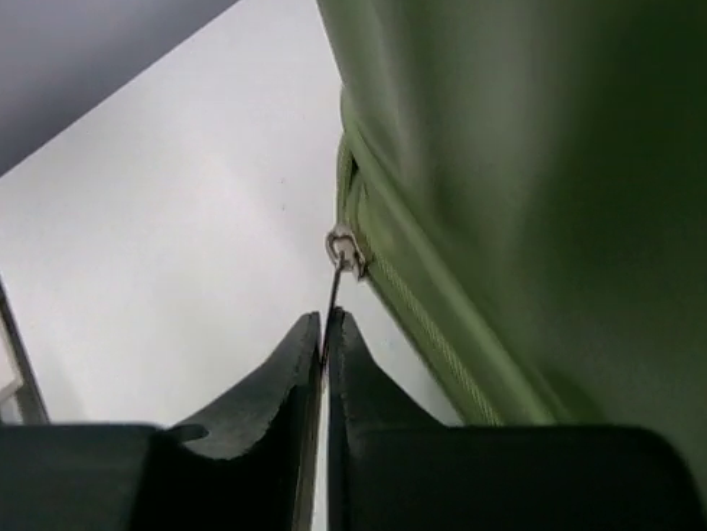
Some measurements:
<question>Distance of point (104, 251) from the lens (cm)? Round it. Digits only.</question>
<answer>32</answer>
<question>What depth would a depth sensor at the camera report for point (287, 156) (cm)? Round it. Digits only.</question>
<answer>31</answer>
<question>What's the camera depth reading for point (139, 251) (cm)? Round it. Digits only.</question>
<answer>31</answer>
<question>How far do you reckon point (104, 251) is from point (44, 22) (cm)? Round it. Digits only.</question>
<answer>16</answer>
